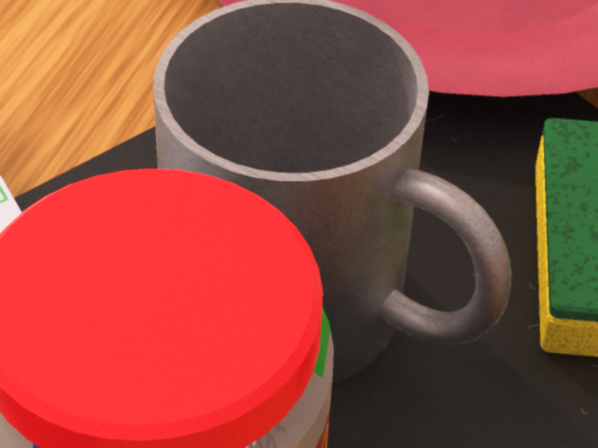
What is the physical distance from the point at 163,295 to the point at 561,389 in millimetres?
206

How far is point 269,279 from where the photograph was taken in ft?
0.918

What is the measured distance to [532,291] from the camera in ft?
1.557

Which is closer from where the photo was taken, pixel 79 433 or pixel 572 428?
pixel 79 433

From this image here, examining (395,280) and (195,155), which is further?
(395,280)

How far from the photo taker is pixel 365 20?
42.1 centimetres

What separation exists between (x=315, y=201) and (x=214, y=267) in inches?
4.08

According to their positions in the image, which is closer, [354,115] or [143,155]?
[354,115]

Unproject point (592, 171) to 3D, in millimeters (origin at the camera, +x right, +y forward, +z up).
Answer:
(98, 479, 18)

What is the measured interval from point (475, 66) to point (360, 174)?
0.162m

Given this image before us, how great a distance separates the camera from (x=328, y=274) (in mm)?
406

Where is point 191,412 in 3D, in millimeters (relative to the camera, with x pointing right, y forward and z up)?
(-19, 258, -34)

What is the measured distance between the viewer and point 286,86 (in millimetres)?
450

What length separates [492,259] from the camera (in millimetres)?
393

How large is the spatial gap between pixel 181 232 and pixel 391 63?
151mm

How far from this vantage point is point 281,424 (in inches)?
10.89

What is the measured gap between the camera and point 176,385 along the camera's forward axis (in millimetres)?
262
